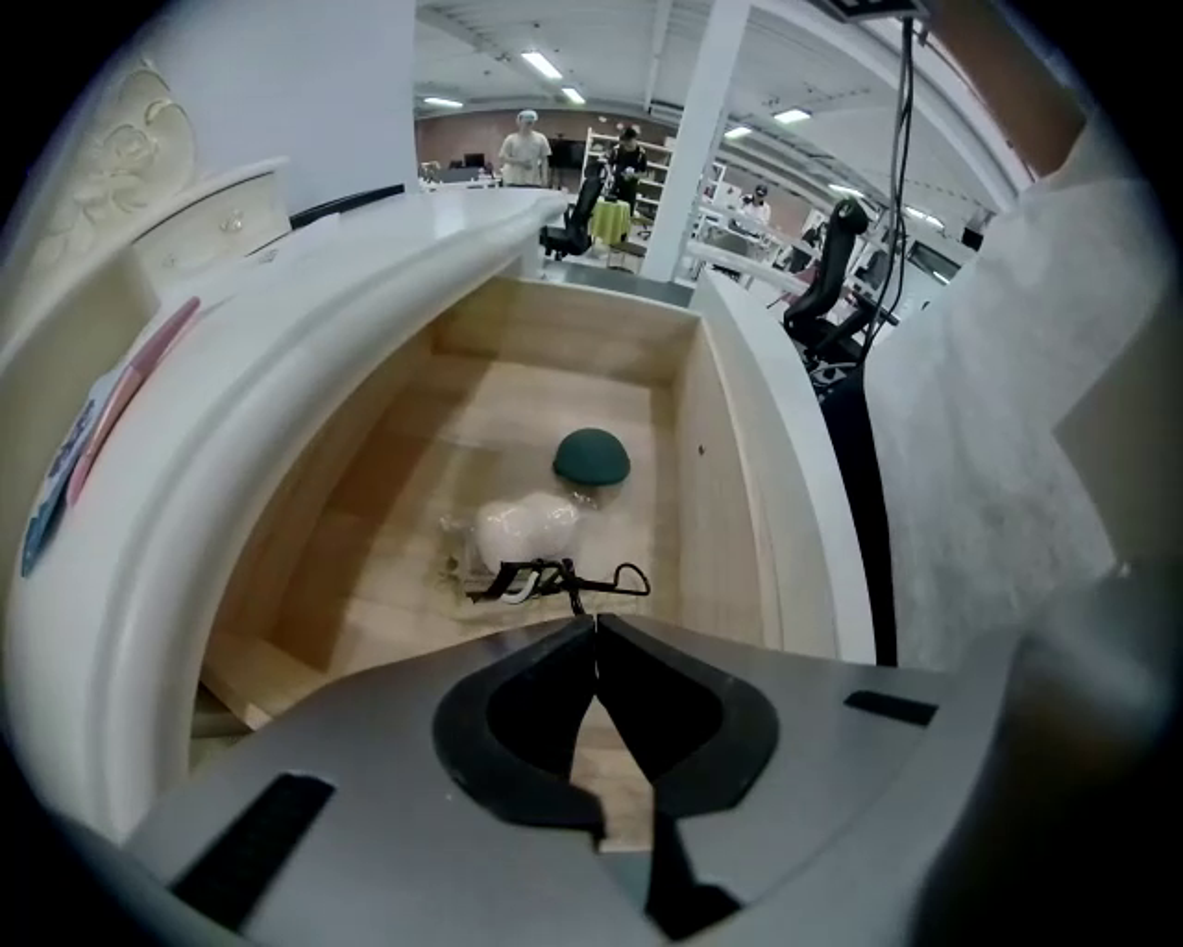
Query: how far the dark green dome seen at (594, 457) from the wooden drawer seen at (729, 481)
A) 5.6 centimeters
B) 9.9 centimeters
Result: B
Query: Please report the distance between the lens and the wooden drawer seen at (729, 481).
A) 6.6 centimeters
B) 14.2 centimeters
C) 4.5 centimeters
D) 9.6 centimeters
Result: B
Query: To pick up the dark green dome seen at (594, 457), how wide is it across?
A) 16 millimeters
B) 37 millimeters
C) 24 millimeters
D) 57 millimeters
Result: D
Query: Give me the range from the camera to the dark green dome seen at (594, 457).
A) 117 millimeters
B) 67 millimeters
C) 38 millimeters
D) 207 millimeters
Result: D
